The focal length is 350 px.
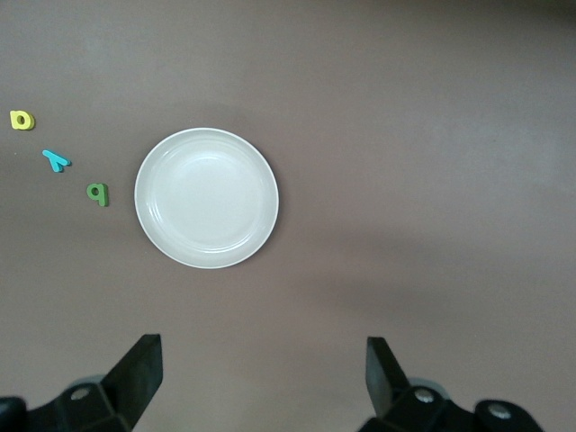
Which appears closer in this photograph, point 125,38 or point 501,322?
point 125,38

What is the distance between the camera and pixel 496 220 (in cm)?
53.2

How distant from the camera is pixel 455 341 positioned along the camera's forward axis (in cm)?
57.2

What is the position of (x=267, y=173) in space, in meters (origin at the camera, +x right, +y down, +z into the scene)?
(-0.031, -0.061, 0.482)

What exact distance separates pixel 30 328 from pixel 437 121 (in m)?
0.696

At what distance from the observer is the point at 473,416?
100 mm

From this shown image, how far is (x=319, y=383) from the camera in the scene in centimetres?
57.9

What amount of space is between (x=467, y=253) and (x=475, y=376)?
22.2cm

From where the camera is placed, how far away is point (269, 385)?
0.576 m

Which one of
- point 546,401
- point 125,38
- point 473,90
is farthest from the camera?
point 546,401

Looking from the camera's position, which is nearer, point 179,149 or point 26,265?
point 179,149

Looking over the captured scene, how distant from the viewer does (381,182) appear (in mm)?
513

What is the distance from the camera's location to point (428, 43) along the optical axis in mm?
475

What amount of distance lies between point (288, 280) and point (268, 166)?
180 millimetres

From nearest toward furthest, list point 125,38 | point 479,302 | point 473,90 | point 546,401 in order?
point 125,38 → point 473,90 → point 479,302 → point 546,401

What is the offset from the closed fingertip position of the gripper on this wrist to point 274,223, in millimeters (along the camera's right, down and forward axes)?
(-11, -51, 340)

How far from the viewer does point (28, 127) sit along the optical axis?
47.0 centimetres

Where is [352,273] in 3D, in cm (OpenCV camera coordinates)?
(9.6, 8.6, 54.0)

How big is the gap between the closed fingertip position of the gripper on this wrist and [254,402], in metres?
0.491

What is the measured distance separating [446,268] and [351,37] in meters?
0.371

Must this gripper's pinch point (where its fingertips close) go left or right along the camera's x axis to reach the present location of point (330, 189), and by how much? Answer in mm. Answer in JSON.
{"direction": "right", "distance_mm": 70}

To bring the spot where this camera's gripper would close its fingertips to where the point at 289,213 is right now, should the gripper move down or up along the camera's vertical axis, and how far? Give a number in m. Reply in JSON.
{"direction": "up", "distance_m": 0.065}

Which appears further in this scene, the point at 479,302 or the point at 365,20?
the point at 479,302

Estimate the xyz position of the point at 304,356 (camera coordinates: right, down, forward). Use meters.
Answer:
(0.023, 0.228, 0.567)

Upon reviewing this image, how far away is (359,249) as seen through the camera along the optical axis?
533 millimetres

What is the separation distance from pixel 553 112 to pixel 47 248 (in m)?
0.772

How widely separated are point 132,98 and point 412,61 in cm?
38.9
